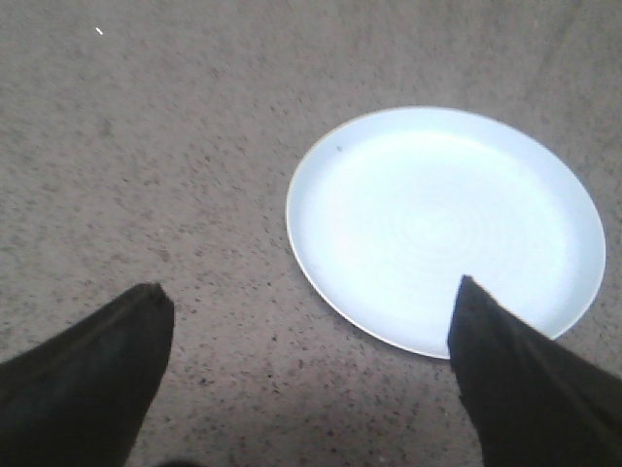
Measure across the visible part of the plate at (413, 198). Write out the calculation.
Real span: about 18.1 cm
Opposite edges: (296, 256), (592, 201)
Span in pixels = sqrt((592 - 296)^2 + (256 - 201)^2) = 301 px
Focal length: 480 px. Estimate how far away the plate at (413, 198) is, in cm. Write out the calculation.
Distance from the camera = focal length * real span / span in pixels = 480 * 18.1 / 301 = 28.9 cm
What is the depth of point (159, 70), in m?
0.397
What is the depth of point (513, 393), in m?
0.085
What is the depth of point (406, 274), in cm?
28.0
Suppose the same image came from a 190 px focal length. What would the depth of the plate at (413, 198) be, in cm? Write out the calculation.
Distance from the camera = focal length * real span / span in pixels = 190 * 18.1 / 301 = 11.4 cm
